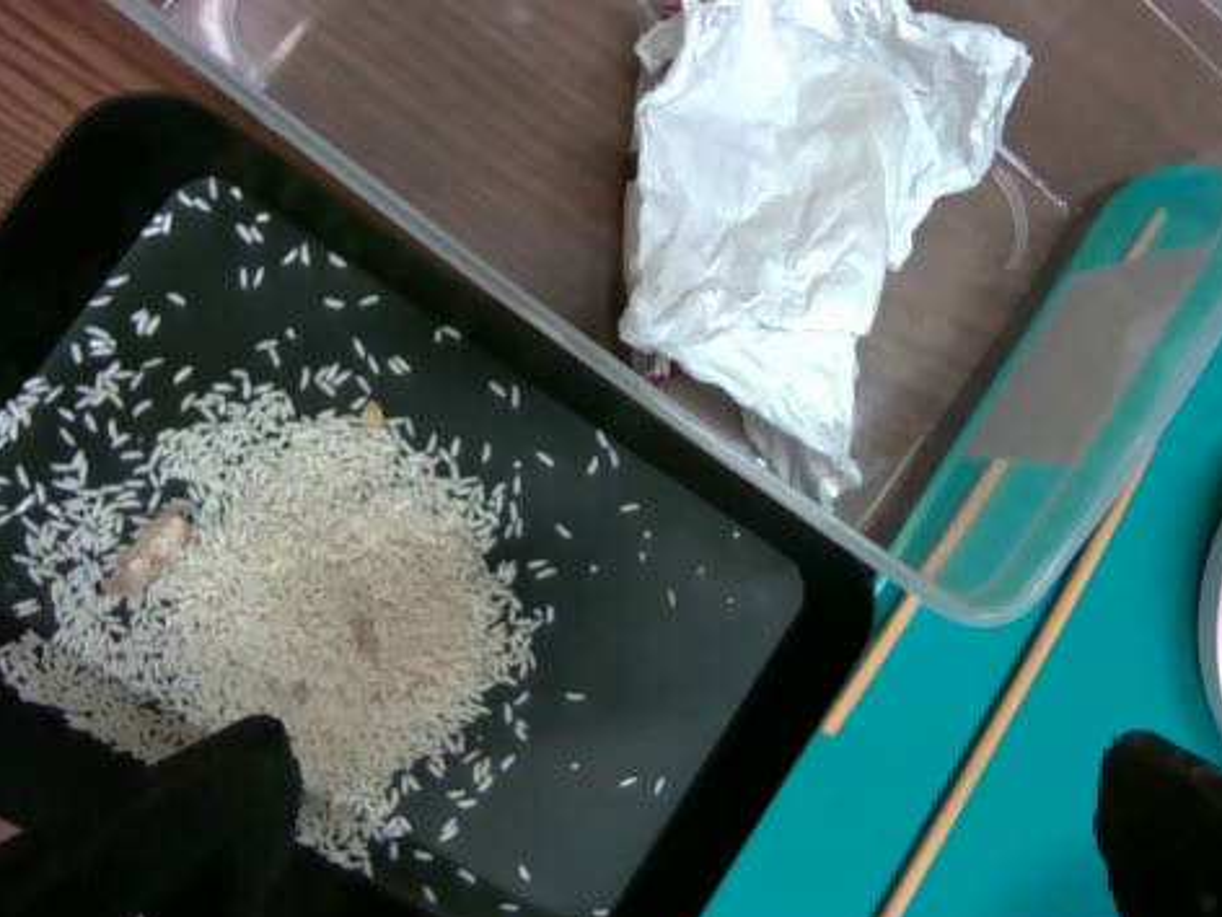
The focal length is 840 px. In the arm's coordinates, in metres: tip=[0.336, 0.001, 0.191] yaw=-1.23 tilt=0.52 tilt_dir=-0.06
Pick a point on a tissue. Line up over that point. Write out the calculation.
Tissue: at (829, 102)
Spot straight below the gripper: (577, 575)
Offset right in the image ≈ 0.071 m
Offset up in the image ≈ 0.149 m
Image right, in the arm's axes = (cos(yaw), sin(yaw)) = (cos(-1.23), sin(-1.23)) = (0.334, -0.942)
Image up, in the arm's axes = (-sin(yaw), cos(yaw)) = (0.942, 0.334)
Move = offset right * image right + offset up * image up = 0.071 * (0.334, -0.942) + 0.149 * (0.942, 0.334) = (0.164, -0.017) m
Goal = tip + move = (0.336, 0.001) + (0.164, -0.017) = (0.500, -0.016) m
Length of the move = sqrt(0.164^2 + (-0.017)^2) = 0.165 m
Lined up to begin with (within 0.02 m)? 0.165 >= 0.02, so no
